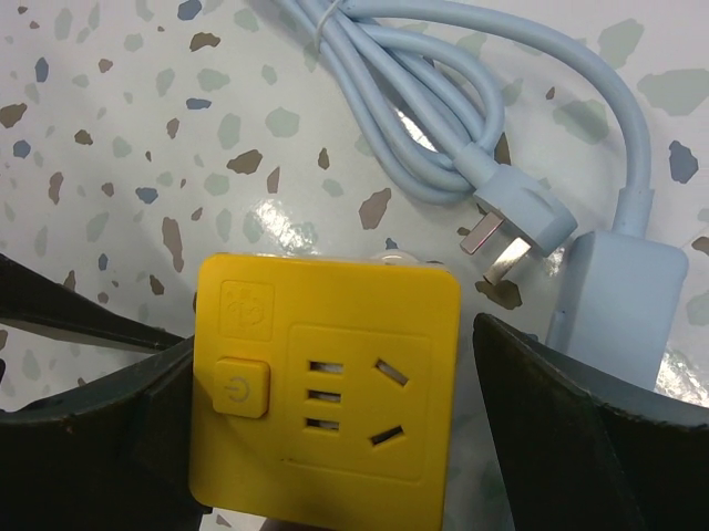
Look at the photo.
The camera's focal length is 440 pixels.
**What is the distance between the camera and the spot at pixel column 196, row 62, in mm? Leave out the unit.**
233

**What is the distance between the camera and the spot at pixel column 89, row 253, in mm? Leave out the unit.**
254

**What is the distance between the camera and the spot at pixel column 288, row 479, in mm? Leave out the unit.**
97

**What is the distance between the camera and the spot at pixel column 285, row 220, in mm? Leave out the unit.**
213

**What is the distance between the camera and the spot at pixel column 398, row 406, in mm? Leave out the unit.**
93

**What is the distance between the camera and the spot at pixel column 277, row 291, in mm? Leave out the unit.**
98

